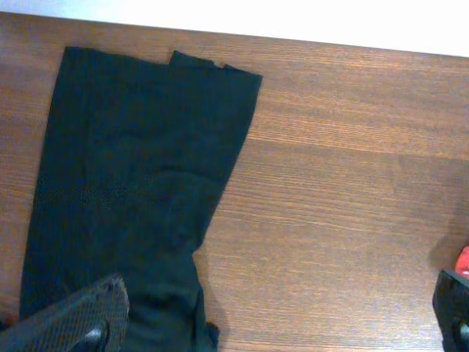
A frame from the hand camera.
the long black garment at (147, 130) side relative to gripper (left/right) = left
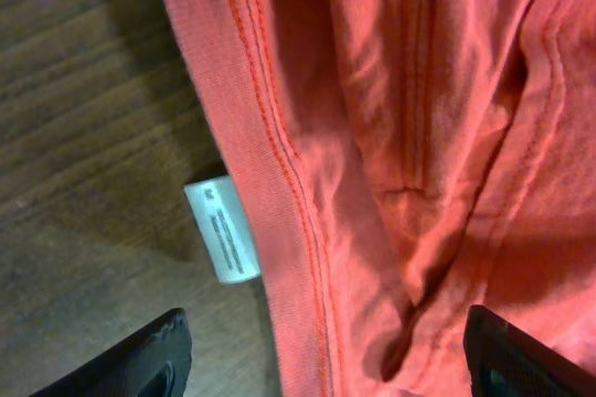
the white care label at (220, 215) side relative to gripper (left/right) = left
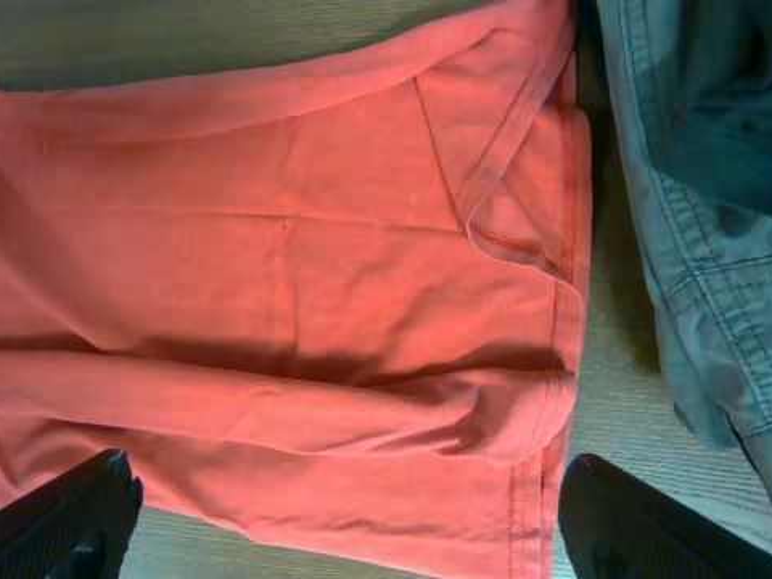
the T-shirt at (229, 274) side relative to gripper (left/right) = left
